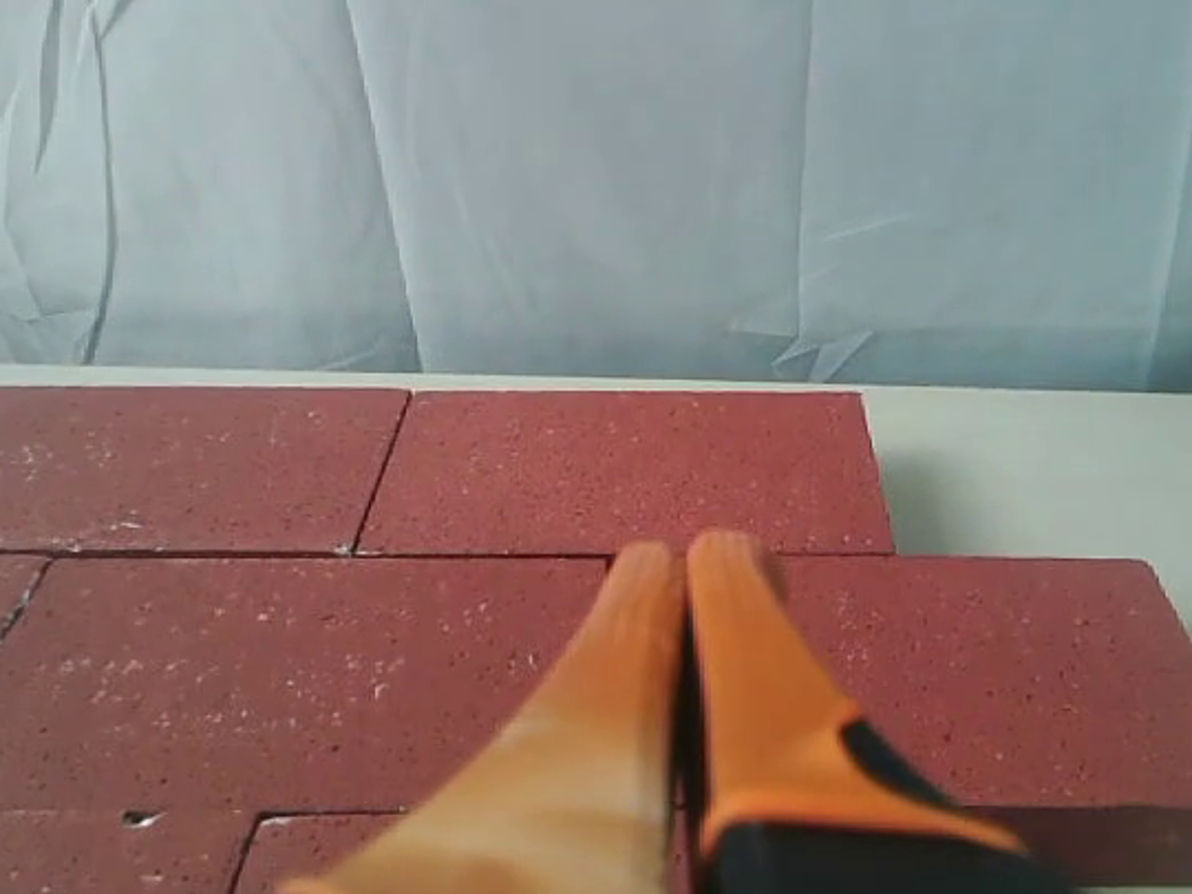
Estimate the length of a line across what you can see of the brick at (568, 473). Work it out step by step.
True size ~ 23.5 cm
Edges: (387, 473), (877, 473)
Size in pixels = 877 - 387 = 490 px
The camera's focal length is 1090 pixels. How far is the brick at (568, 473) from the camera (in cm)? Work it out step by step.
Distance = focal length * true size / size in pixels = 1090 * 23.5 / 490 = 52.3 cm
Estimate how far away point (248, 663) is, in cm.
43.2
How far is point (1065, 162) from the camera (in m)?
0.61
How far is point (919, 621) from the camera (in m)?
0.45
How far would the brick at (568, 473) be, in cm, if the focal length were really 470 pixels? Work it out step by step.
Distance = focal length * true size / size in pixels = 470 * 23.5 / 490 = 22.5 cm
